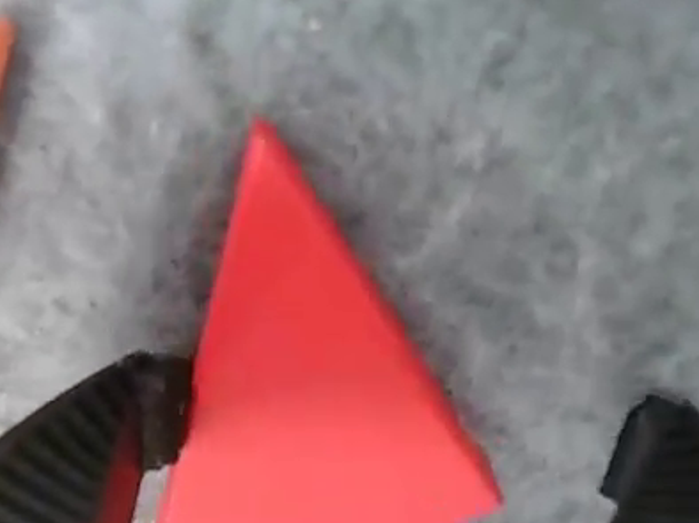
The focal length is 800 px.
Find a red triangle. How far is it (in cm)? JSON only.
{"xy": [329, 456], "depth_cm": 11.7}
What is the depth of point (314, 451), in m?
0.117
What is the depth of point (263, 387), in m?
0.113
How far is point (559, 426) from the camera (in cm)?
11.7
